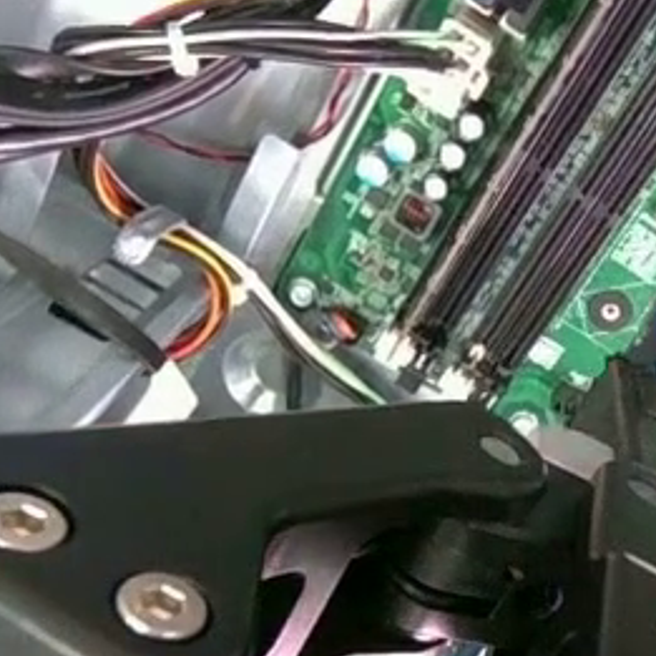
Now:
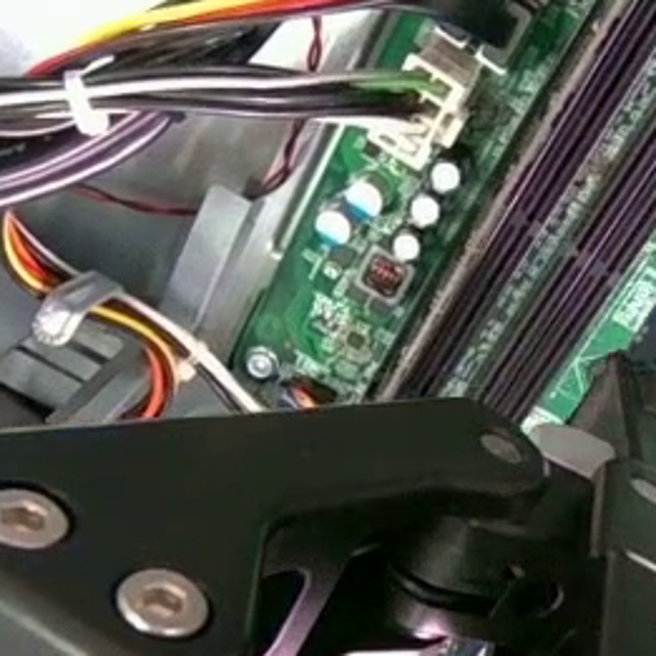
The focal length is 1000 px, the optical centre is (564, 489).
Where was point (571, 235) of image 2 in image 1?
[577, 181]
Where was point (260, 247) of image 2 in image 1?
[304, 190]
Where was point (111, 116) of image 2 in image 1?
[202, 61]
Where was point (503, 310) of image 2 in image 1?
[516, 248]
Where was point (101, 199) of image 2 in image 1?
[165, 146]
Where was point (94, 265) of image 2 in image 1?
[162, 199]
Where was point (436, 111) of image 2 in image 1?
[466, 68]
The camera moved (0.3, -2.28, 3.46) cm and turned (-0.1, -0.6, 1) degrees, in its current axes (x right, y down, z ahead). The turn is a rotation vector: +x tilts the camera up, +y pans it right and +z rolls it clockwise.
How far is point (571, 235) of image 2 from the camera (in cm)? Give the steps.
In image 1: (577, 181)
Lens distortion: small
With the camera's turn undone = (577, 181) rotated by (0.1, 0.6, -1) degrees = (582, 179)
Shift in y = 179 − 235 = -56 px
Pixels from centre = 179 − 489 = -310 px
Depth = (focal length × move down − pixels from centre × move ahead) / shift = (1000 × (-2.28) − (-310) × 3.46) / (-56) = (-2280 − (-1072.6)) / (-56) = -1207.4 / (-56) = 21.6 cm
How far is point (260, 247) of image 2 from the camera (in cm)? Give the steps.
In image 1: (304, 190)
Lens distortion: small
With the camera's turn undone = (304, 190) rotated by (0.1, 0.6, -1) degrees = (310, 193)
Shift in y = 193 − 247 = -54 px
Pixels from centre = 193 − 489 = -296 px
Depth = (focal length × move down − pixels from centre × move ahead) / shift = (1000 × (-2.28) − (-296) × 3.46) / (-54) = (-2280 − (-1024.16)) / (-54) = -1255.84 / (-54) = 23.3 cm
